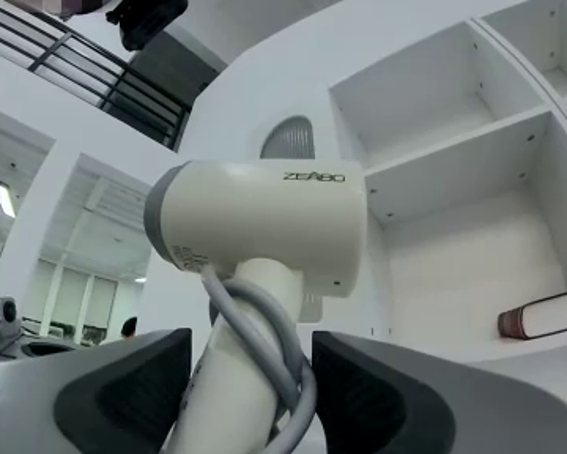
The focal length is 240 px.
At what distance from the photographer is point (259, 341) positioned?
0.263 ft

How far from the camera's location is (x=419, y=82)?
0.540 m

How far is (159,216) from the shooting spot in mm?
104

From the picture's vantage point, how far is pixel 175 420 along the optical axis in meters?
0.073

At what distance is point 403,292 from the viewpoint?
53.2 centimetres

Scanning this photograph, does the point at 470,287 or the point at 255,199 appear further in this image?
the point at 470,287

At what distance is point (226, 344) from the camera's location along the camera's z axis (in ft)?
0.274

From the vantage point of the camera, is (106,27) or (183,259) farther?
(106,27)

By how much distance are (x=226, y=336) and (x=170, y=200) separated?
6.5 centimetres

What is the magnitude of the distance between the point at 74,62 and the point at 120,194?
1.479 metres

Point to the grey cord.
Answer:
(276, 375)

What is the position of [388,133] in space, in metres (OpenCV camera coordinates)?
(0.326, -0.285, 0.685)

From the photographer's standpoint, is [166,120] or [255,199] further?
[166,120]

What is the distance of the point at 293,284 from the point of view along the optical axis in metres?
0.101

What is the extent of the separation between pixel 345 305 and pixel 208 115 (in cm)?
207.9

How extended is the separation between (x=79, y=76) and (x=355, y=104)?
103.34 inches

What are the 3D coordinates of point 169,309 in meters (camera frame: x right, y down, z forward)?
(-0.664, 0.494, 1.266)

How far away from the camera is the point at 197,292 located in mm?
1151
